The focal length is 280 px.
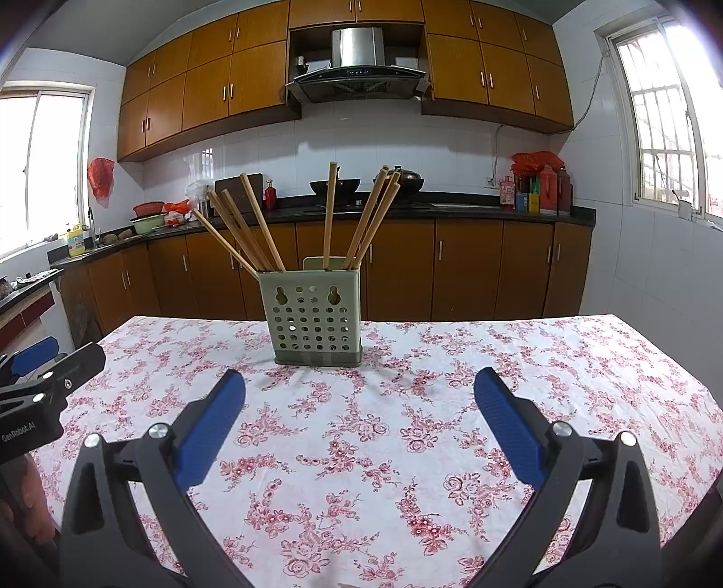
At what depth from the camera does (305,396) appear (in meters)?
0.32

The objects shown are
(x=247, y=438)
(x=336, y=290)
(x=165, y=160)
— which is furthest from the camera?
(x=165, y=160)

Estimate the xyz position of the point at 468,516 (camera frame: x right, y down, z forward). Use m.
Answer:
(0.089, 0.182, 0.161)

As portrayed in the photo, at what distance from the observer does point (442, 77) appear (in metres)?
1.27

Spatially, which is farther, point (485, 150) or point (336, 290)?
point (485, 150)

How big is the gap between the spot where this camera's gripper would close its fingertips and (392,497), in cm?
15.1

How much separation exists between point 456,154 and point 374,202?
74.31 inches

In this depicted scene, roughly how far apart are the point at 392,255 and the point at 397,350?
111.0cm

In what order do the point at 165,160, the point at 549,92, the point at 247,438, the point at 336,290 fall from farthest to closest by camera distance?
the point at 165,160
the point at 549,92
the point at 336,290
the point at 247,438

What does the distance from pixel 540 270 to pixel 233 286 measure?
189.0 centimetres

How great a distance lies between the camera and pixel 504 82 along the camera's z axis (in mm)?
1230

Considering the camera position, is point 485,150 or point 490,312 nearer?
point 490,312

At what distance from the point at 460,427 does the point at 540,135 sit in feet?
7.90

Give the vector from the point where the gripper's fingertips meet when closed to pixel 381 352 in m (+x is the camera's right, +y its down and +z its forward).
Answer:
(0.031, 0.050, 0.288)

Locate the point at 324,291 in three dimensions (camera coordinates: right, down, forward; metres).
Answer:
(-0.044, -0.004, 0.341)

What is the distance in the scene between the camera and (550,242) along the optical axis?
1.39 m

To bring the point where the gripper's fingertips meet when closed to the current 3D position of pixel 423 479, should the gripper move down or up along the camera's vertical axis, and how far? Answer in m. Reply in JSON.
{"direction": "down", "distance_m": 0.129}

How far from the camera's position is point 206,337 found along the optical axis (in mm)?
448

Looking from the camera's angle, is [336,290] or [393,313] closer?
[336,290]

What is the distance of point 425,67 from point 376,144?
69.0 cm

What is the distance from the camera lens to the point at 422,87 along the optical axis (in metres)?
1.41

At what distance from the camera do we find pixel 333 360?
38.2 cm

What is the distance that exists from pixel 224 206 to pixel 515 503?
1.368 feet

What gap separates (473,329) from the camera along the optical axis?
0.47 metres

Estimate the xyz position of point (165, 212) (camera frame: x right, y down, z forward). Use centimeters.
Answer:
(-161.1, -68.7, 181.0)

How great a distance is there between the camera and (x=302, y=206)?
1.88 m

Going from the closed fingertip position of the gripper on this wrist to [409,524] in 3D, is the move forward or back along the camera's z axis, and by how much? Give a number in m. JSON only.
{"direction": "forward", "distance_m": 0.033}
